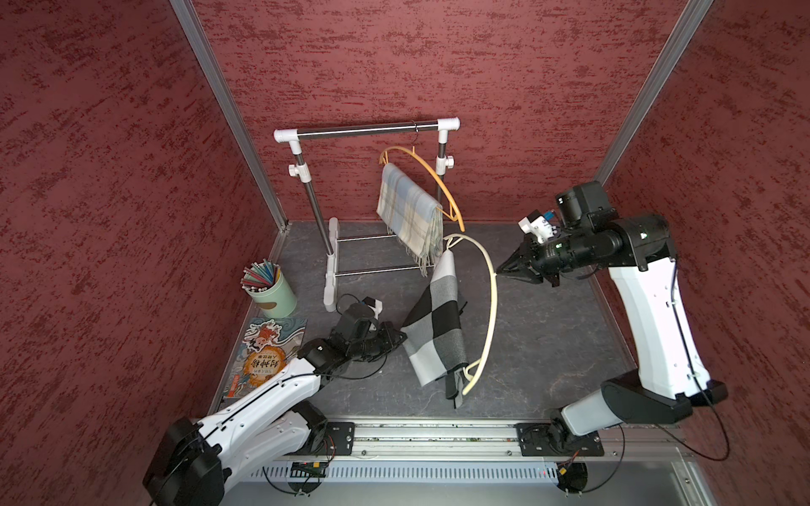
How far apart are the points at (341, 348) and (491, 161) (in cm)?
78.5
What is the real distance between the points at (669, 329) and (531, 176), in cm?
80.5
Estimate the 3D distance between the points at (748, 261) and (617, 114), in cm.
53.6
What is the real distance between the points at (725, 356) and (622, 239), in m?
0.54
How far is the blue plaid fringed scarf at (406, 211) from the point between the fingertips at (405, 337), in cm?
36.8
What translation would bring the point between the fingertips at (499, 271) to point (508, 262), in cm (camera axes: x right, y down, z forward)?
1.3, -2.0, -2.0
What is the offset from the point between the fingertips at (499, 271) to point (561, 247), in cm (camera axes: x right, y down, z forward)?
7.1, -4.9, -11.5
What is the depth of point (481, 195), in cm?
117.4
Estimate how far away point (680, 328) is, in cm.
39.6
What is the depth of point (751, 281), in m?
0.61
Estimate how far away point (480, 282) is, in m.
1.06
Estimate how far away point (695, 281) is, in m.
0.73
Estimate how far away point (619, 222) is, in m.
0.41
